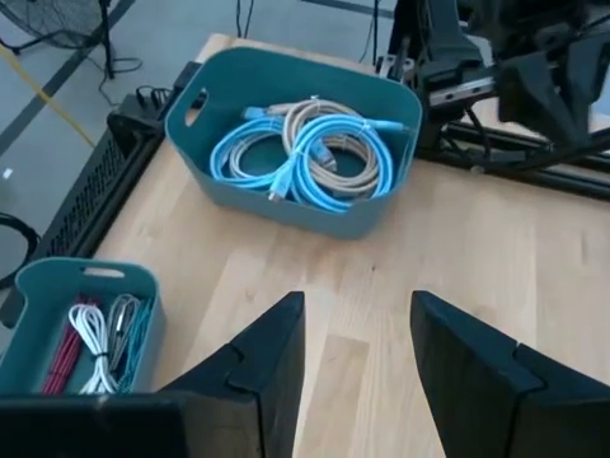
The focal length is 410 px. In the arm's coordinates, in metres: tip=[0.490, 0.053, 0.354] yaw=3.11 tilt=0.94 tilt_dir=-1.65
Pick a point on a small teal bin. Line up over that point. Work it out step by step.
Small teal bin: at (56, 279)
Spot straight below the gripper: (308, 453)
Gap right in the image ≈ -0.267 m
Gap up in the image ≈ 0.152 m
Image right, in the arm's axes = (cos(yaw), sin(yaw)) = (cos(3.11), sin(3.11)) = (-1.000, 0.032)
Image up, in the arm's axes = (-sin(yaw), cos(yaw)) = (-0.032, -1.000)
Move = gap right × image right + gap up × image up = -0.267 × (-1.000, 0.032) + 0.152 × (-0.032, -1.000) = (0.262, -0.161) m
New position = tip + move = (0.490, 0.053) + (0.262, -0.161) = (0.752, -0.108) m
Length of the move = √(0.262² + (-0.161)²) = 0.308 m
Already lined up (within 0.02 m)? 0.308 ≥ 0.02, so no
